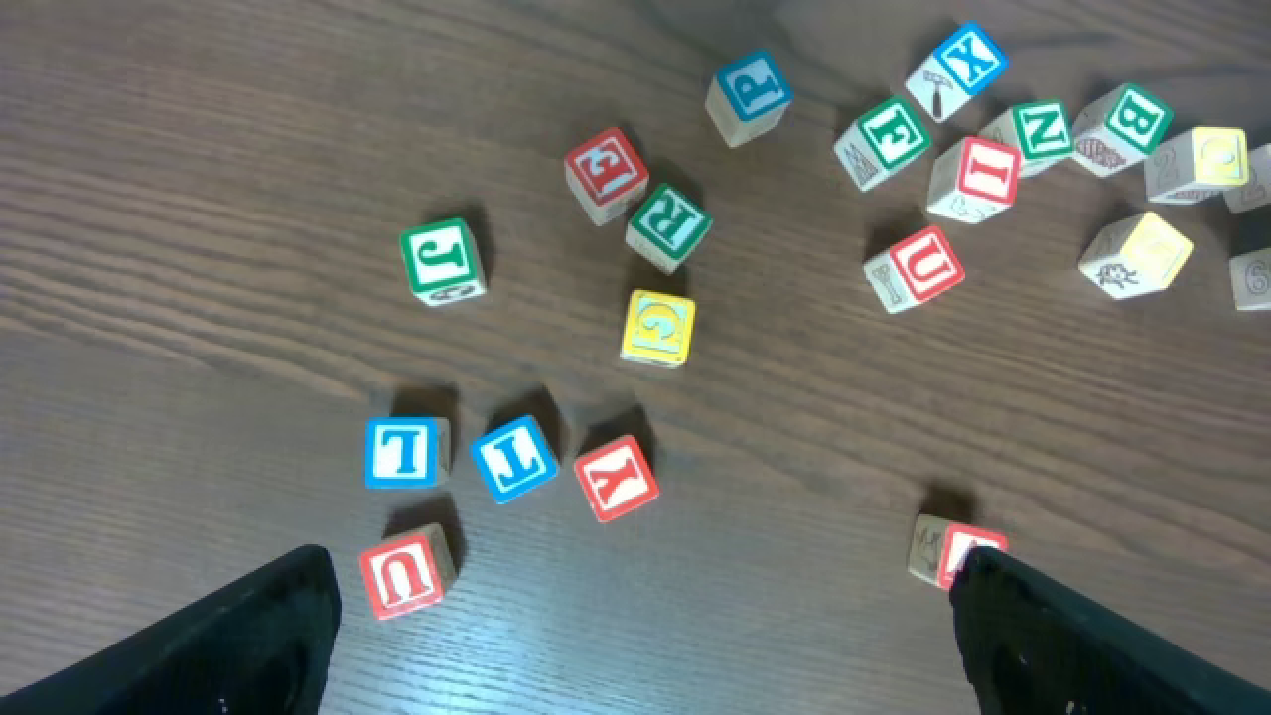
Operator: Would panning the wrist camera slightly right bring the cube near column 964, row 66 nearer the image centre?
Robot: yes
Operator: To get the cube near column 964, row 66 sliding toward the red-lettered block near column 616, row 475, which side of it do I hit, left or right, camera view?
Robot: right
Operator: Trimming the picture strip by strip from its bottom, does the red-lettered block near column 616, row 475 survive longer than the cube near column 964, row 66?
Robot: no
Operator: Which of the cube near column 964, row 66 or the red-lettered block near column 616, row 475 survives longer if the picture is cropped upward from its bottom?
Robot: the cube
